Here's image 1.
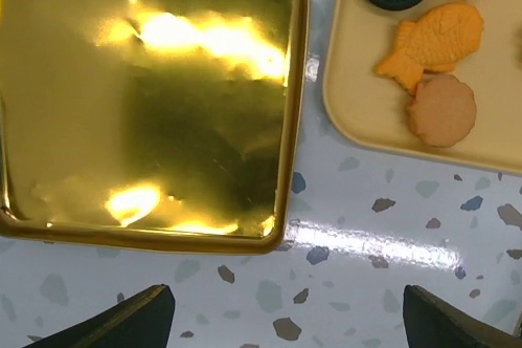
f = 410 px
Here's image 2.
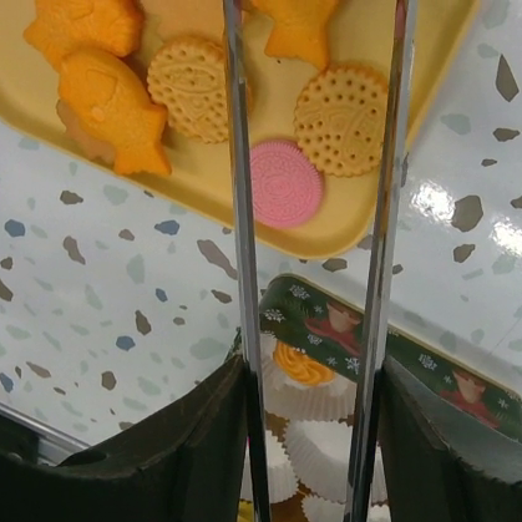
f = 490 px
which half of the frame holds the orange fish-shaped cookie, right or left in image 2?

left

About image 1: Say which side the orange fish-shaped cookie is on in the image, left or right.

right

